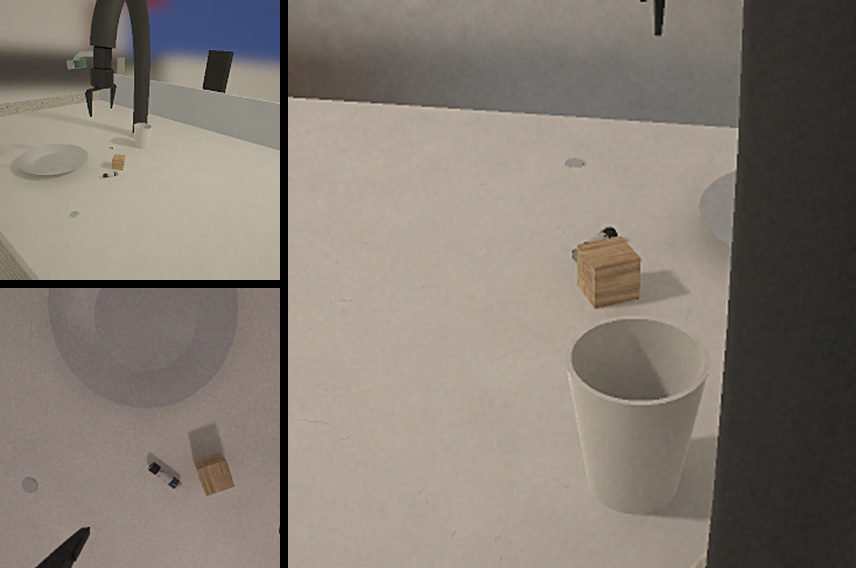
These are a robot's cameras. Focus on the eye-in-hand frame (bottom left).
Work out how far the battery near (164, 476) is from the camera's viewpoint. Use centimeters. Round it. About 32 cm.
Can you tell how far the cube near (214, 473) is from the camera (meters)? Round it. About 0.28 m.
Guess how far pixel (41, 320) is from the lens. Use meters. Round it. About 0.32 m.
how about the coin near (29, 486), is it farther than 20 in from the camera No.
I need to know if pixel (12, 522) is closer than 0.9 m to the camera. Yes.
